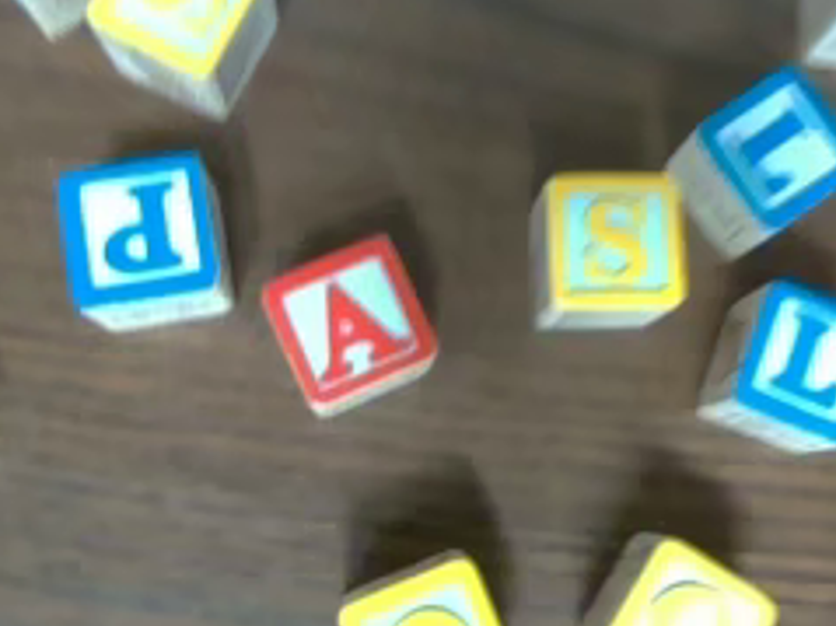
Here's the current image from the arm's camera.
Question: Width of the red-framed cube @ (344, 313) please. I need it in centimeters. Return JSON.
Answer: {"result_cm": 3.0}

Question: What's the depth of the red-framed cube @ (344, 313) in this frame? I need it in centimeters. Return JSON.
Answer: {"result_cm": 24.1}

